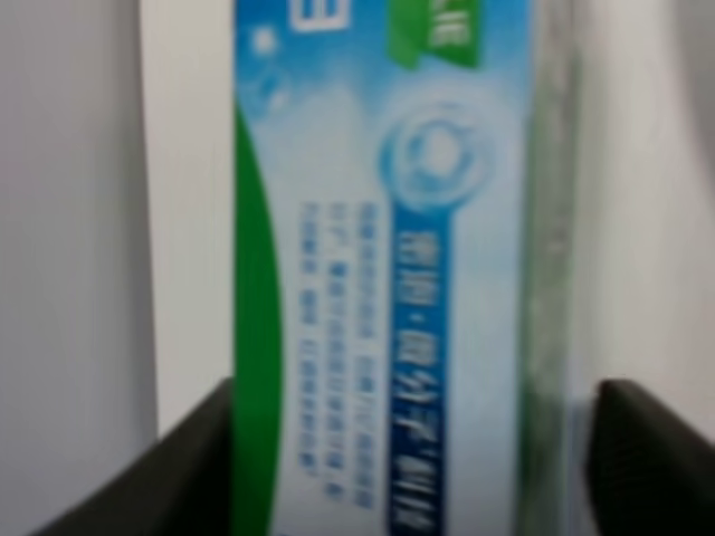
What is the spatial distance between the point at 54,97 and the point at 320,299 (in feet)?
0.403

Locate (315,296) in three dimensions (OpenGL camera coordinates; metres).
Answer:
(-0.005, -0.004, -0.082)

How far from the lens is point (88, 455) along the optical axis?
0.589ft

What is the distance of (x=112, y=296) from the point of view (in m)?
0.174

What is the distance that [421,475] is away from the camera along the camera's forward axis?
0.263 feet

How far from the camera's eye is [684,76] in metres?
0.112

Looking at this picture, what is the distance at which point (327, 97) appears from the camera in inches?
3.15

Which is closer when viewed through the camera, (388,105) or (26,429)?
(388,105)

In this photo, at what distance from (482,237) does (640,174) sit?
2.10 inches

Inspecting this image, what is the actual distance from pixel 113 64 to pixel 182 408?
0.285 ft

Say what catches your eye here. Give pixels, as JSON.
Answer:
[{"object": "carton", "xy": [380, 280]}]

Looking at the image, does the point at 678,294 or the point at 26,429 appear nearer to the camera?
the point at 678,294

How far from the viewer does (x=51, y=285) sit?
0.179 meters

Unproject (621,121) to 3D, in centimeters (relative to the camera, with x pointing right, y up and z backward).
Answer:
(4.5, 2.4, -11.7)

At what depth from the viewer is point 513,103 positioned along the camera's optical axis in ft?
0.243

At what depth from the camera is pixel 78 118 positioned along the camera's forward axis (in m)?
0.171

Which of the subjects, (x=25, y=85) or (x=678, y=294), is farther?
(x=25, y=85)

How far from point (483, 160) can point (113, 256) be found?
0.408ft
